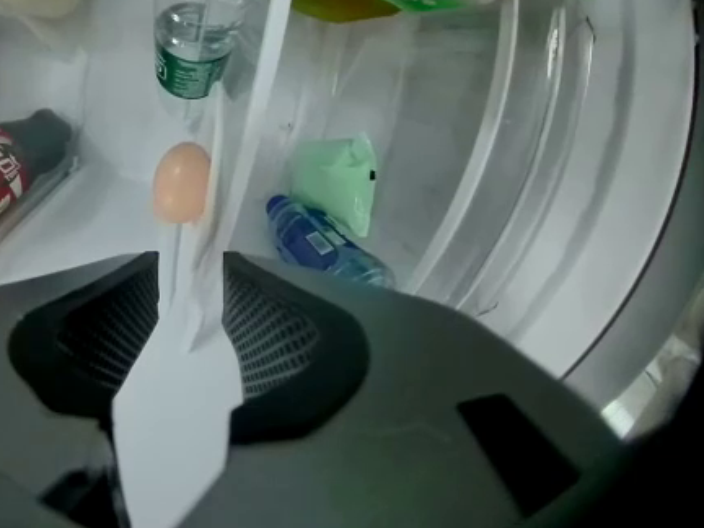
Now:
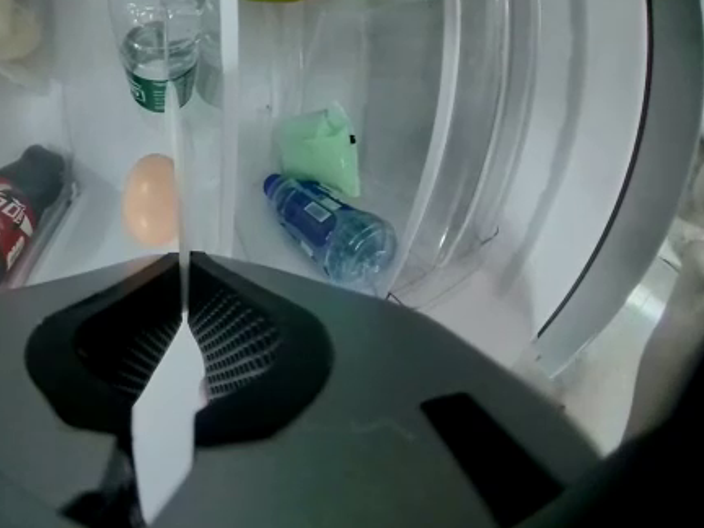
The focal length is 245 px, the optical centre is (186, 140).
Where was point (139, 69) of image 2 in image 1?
[171, 44]
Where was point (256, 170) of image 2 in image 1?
[263, 187]
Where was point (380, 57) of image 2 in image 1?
[414, 101]
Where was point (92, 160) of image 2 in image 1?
[99, 138]
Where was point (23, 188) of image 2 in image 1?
[23, 147]
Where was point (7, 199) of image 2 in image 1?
[3, 153]
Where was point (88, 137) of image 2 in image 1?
[102, 114]
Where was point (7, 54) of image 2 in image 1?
[40, 11]
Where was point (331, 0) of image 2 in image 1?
[378, 30]
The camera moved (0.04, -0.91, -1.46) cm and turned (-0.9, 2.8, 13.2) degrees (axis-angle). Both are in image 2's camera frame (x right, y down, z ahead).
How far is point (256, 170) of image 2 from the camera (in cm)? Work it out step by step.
Same point in image 1: (263, 187)
Lens distortion: small
Without the rotation = (263, 187) rotated by (0.9, -2.8, -13.2) degrees = (258, 165)
Parallax in y = 165 - 170 = -5 px, too small to triangulate
Estimated depth ≈ 42.5 cm
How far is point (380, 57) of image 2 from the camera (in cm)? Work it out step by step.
Same point in image 1: (414, 101)
Lens distortion: too large to triangulate
Estimated depth ≈ 33.9 cm
